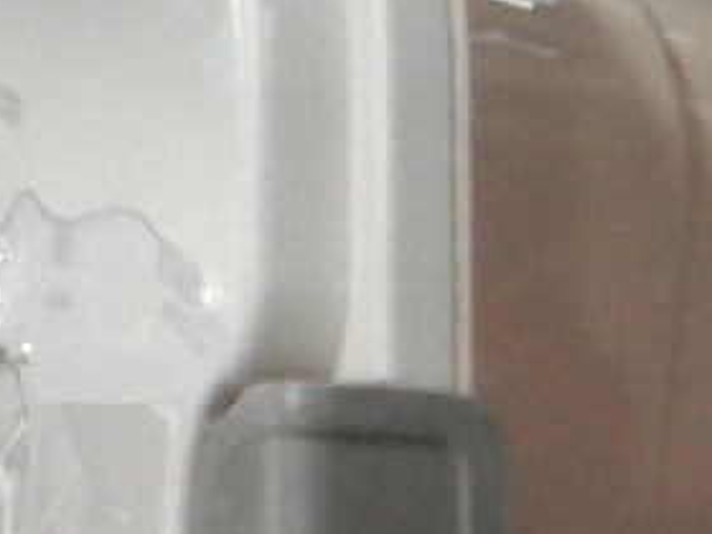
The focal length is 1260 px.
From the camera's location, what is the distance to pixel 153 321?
5.25 inches

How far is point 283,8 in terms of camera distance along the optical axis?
12.3 cm

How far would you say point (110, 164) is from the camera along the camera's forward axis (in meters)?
0.156

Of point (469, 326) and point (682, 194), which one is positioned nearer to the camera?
point (469, 326)

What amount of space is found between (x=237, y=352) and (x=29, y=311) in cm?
6.6

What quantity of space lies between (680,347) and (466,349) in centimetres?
5.5

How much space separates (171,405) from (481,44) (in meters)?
0.052

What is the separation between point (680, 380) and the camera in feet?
0.508

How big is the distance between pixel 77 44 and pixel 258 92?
0.062 meters

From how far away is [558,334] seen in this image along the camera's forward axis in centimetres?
14.6

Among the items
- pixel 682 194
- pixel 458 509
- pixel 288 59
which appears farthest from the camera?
pixel 682 194

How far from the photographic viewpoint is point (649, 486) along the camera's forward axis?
151mm

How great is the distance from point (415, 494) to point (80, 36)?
104 mm

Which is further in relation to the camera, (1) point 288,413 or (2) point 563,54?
(2) point 563,54

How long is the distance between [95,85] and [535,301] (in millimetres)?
65

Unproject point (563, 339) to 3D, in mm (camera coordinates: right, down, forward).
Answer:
(24, 8, 146)

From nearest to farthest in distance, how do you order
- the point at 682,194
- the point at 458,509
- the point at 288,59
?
1. the point at 458,509
2. the point at 288,59
3. the point at 682,194

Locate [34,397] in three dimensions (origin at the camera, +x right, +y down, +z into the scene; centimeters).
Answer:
(-4.2, 1.7, 16.4)

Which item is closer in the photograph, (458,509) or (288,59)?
(458,509)

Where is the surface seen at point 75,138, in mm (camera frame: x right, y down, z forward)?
(-38, -17, 171)

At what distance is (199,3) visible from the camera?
0.452 feet

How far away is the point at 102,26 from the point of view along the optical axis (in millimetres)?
166

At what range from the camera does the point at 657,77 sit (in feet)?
0.529
